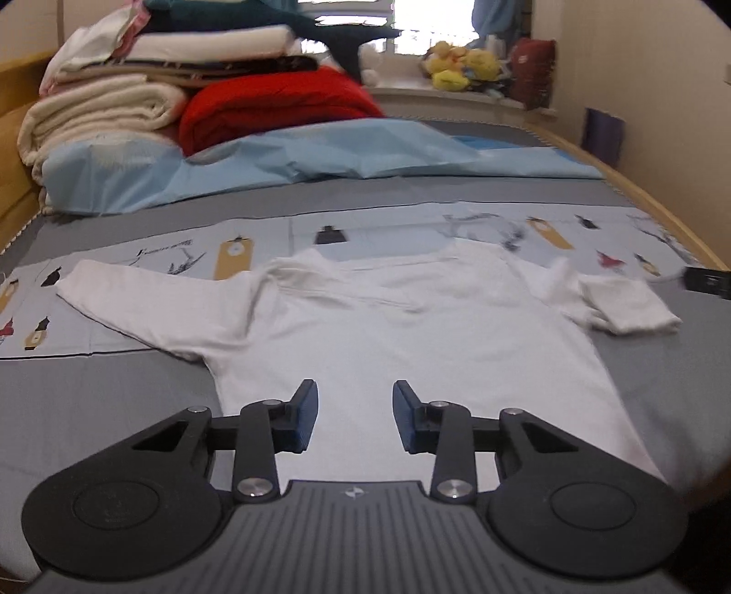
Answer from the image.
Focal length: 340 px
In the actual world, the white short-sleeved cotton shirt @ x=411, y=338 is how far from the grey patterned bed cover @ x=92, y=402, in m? 0.421 m
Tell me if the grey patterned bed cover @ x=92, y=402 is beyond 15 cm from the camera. Yes
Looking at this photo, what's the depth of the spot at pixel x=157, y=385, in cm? 35.0 cm
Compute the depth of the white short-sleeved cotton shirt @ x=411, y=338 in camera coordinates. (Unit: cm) 40.4 cm
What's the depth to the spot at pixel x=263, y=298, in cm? 46.3 cm
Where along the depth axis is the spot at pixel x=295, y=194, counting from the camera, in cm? 72.2 cm
